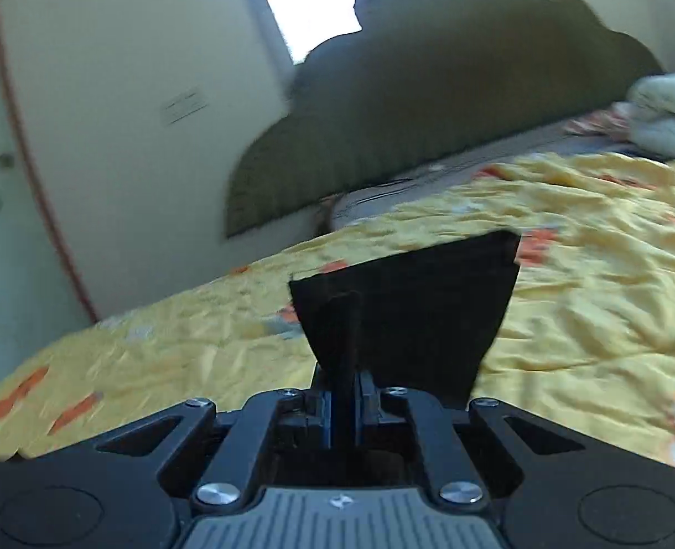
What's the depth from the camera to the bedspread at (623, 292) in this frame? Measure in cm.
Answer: 25.7
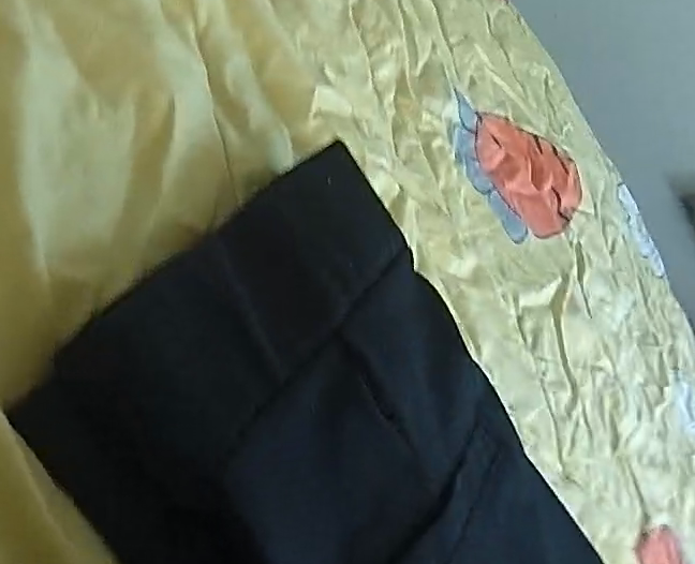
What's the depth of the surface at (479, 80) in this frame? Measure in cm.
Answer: 53.5
